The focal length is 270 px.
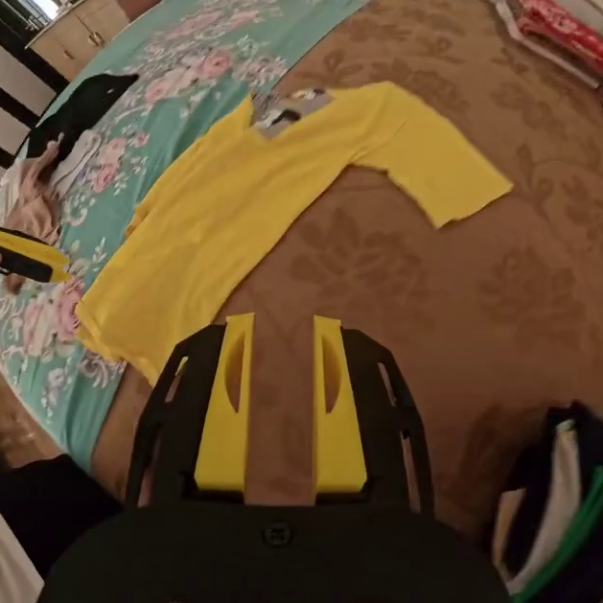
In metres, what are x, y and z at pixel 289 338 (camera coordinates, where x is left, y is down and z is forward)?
(0.016, 0.048, 0.347)

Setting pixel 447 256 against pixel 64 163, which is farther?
pixel 64 163

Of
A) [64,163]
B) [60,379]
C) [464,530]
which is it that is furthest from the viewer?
[64,163]

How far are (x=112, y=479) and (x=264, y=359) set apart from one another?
380mm

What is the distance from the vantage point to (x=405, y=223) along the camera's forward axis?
0.38 meters

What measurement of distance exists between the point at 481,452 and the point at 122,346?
21.84 inches

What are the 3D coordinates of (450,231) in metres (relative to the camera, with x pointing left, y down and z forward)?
(-0.221, -0.105, 0.364)

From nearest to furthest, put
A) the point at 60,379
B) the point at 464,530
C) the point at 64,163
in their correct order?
the point at 464,530
the point at 60,379
the point at 64,163

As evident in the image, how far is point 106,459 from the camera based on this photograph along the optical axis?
348 millimetres

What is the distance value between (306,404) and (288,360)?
0.06m

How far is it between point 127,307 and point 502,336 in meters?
0.56

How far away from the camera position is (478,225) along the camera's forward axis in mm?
361

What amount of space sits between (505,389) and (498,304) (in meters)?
0.12

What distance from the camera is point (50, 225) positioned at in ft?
1.56

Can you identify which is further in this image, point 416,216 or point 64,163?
point 64,163

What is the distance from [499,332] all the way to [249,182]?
42.8 centimetres

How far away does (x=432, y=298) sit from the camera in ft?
1.13

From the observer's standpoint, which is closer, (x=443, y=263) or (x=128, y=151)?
(x=443, y=263)

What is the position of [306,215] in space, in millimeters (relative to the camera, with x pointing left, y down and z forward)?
(-9, -131, 398)

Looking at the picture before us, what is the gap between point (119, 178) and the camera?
494 millimetres

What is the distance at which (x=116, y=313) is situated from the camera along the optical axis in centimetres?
36.9

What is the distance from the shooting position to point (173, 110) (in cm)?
53.3

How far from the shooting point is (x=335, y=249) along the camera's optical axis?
38.2cm
